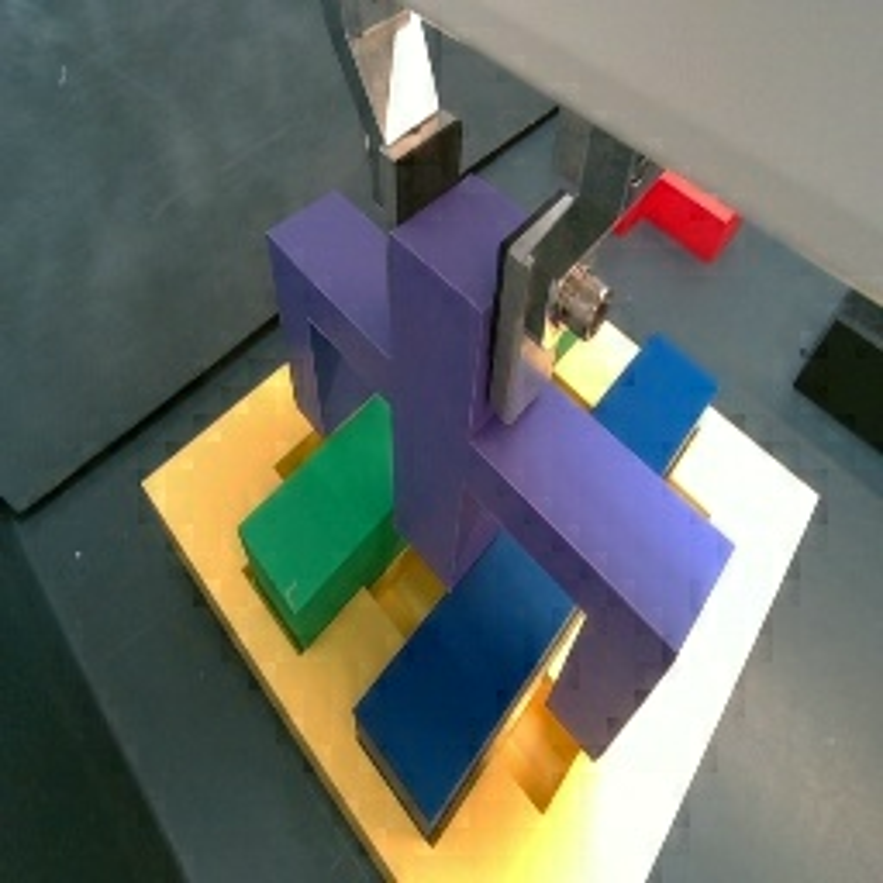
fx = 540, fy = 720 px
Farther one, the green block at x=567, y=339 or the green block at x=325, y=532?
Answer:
Of the pair the green block at x=567, y=339 and the green block at x=325, y=532, the one farther out is the green block at x=567, y=339.
